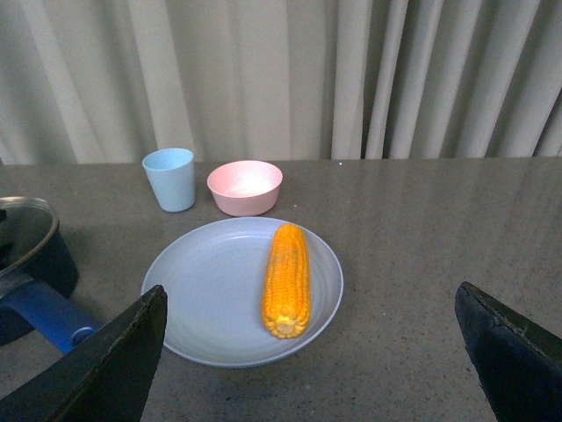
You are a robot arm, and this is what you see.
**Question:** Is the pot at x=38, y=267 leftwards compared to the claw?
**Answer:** yes

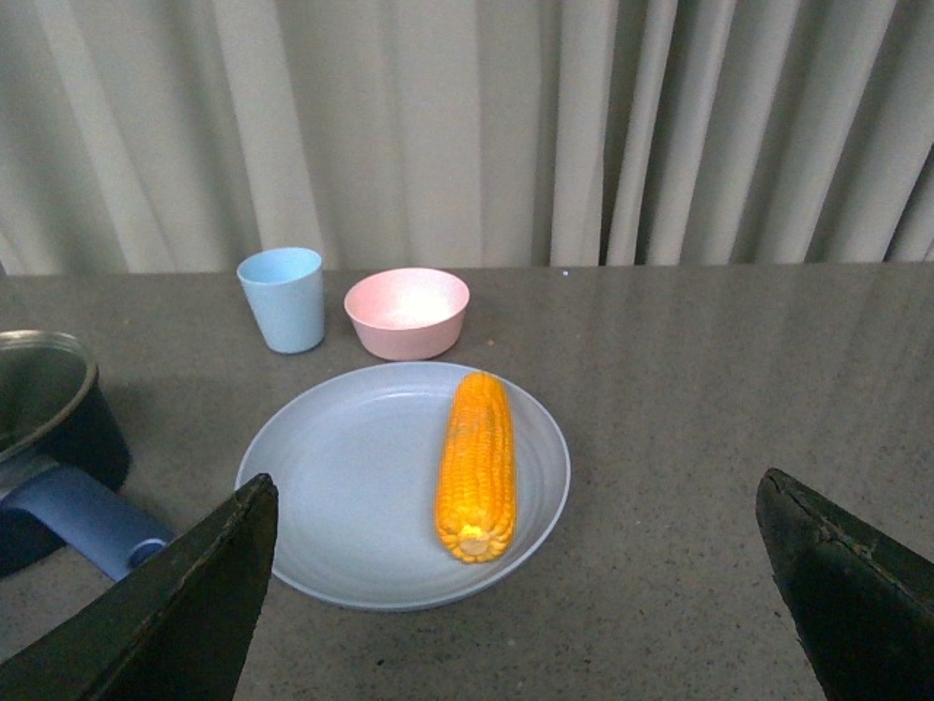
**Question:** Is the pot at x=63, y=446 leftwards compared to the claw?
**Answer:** yes

